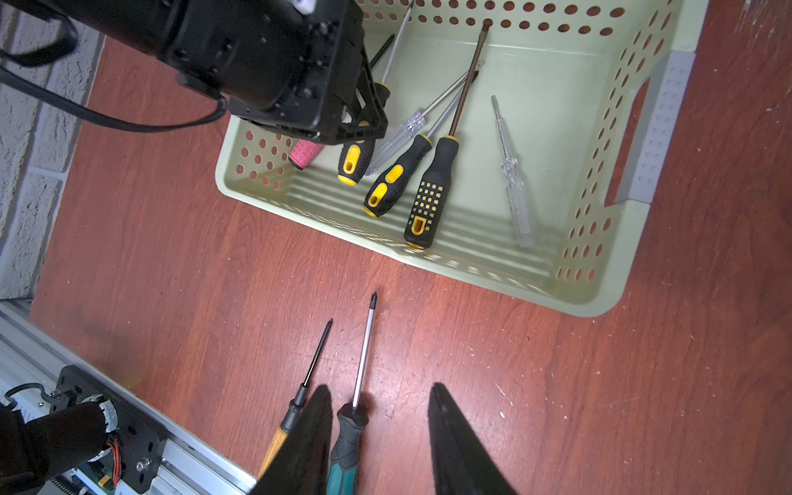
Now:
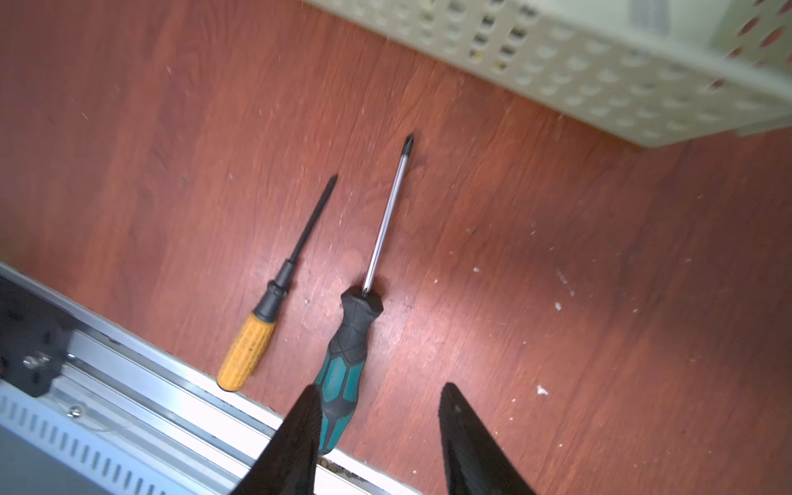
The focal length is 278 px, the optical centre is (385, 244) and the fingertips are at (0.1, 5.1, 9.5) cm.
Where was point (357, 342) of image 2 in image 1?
[349, 450]
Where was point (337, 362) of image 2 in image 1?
[335, 467]
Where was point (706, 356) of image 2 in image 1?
[636, 458]
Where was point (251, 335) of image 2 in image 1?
[278, 444]
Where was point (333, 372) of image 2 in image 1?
[333, 476]
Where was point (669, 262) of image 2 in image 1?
[583, 375]
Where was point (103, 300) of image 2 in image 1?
[185, 416]
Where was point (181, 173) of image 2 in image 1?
[235, 324]
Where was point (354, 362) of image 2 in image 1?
[348, 467]
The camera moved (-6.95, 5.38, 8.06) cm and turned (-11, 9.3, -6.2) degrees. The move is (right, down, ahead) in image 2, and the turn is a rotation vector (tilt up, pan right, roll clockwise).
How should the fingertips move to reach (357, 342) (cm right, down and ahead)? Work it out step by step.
In image 1: (349, 450)
Lens distortion: small
With the camera's turn undone = (349, 450) rotated by (11, -9.3, 6.2) degrees = (290, 376)
Parallax in x = 290 − 357 = -67 px
Pixels from centre = 290 − 385 = -95 px
Depth = (focal length × move right − pixels from centre × move ahead) ÷ parallax = (278 × (-6.95) − (-95) × 8.06) ÷ (-67) = (-1932.1 − (-765.7)) ÷ (-67) = -1166.4 ÷ (-67) = 17.4 cm
Right of the camera ≈ -1.7 cm
Down from the camera ≈ 5.7 cm
Offset = (right, down, depth) − fingertips = (-1.7, 5.7, 17.4) − (0.1, 5.1, 9.5) = (-1.8, 0.6, 7.9) cm
Between the fingers? no
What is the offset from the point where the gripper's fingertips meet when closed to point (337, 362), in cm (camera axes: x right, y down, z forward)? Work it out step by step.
In image 1: (335, 467)
Lens distortion: small
With the camera's turn undone = (335, 467) rotated by (11, -9.3, 6.2) degrees = (276, 390)
Parallax in x = 276 − 337 = -61 px
Pixels from centre = 276 − 385 = -109 px
Depth = (focal length × move right − pixels from centre × move ahead) ÷ parallax = (278 × (-6.95) − (-109) × 8.06) ÷ (-61) = (-1932.1 − (-878.54)) ÷ (-61) = -1053.56 ÷ (-61) = 17.3 cm
Right of the camera ≈ -3.0 cm
Down from the camera ≈ 6.8 cm
Offset = (right, down, depth) − fingertips = (-3.0, 6.8, 17.3) − (0.1, 5.1, 9.5) = (-3.1, 1.7, 7.8) cm
Between the fingers? no
